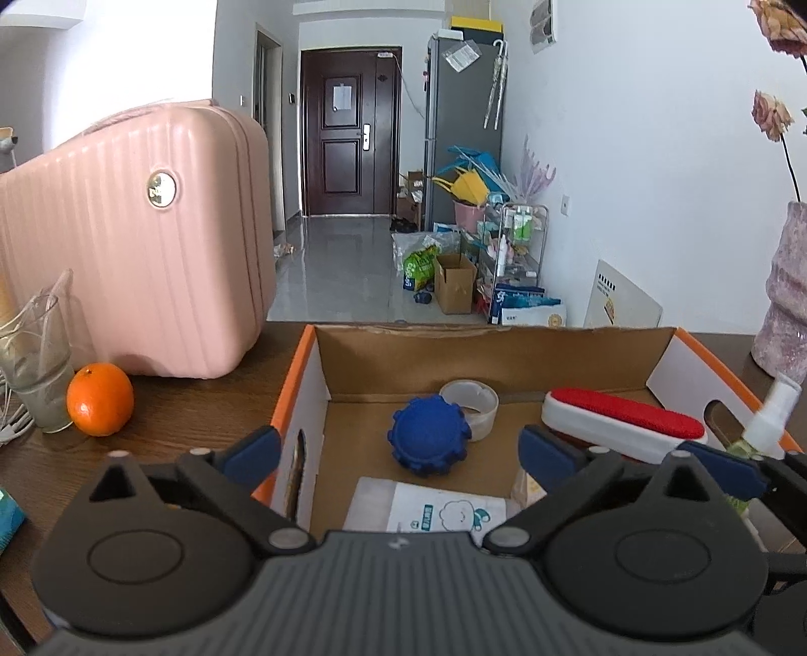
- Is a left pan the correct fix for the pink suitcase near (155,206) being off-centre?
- Yes.
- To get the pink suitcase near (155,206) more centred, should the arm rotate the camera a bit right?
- No.
